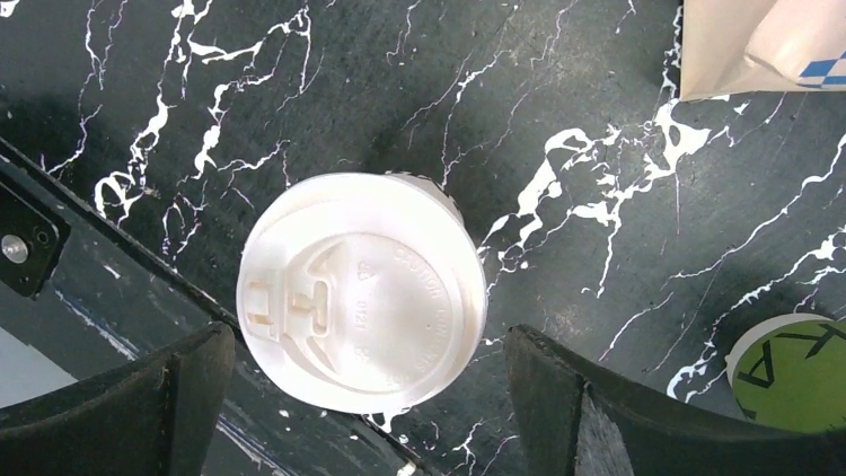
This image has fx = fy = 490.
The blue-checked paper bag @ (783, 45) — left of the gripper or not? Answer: No.
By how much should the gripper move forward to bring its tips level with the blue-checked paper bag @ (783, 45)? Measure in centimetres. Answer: 6.0 centimetres.
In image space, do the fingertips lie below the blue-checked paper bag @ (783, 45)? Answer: Yes.
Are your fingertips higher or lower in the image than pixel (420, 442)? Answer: Higher.
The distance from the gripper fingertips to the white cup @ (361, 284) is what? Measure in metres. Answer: 0.019 metres.
